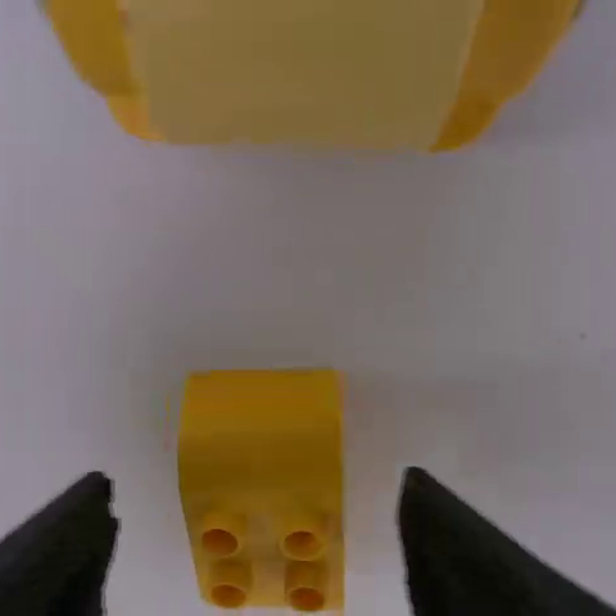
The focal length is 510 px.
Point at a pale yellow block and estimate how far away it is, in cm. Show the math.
Pixel: (361, 73)
Opposite edges: (136, 74), (461, 74)
Size in pixels = 461 − 136 = 325 px
Actual size ≈ 3.2 cm
Depth = focal length × actual size ÷ size in pixels = 510 × 3.2 ÷ 325 = 5.0 cm
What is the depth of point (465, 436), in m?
0.107
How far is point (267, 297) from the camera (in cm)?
9.7
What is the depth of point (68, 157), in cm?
8.9
